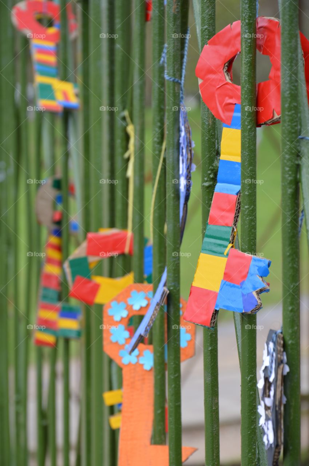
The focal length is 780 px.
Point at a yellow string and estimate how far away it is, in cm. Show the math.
Pixel: (130, 177)
Edge pixels: (127, 111), (127, 252)
Size in pixels = 252 - 111 = 141 px
Actual size ≈ 19.4 cm
Depth = focal length · actual size / size in pixels = 780 · 19.4 / 141 = 107.3 cm
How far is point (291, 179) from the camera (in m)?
0.782
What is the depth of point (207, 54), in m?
0.820
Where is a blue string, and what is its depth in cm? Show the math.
Pixel: (183, 69)
Edge pixels: (180, 101), (188, 28)
Size in pixels = √((188 - 180)² + (101 - 28)²) = 73 px
Actual size ≈ 8.7 cm
Depth = focal length · actual size / size in pixels = 780 · 8.7 / 73 = 93.0 cm
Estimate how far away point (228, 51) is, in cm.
81.4
